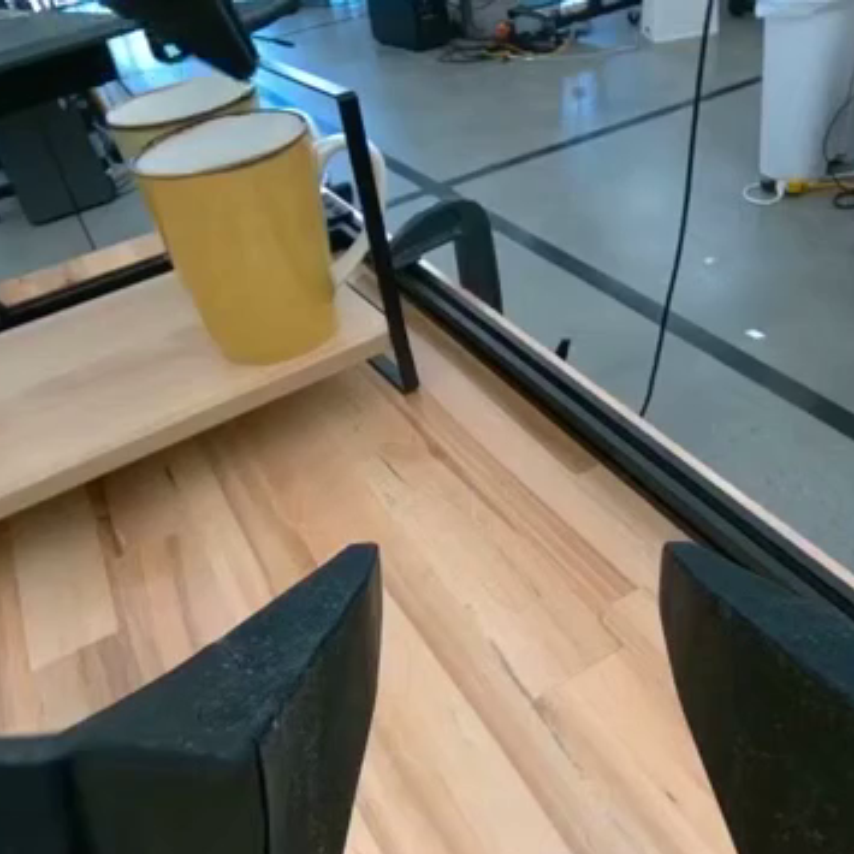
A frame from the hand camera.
### Should the gripper translate right or left in the image frame to increase separation from the white handle?
right

### Would the fingers be to the left of the mug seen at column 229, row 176 in this picture?
no

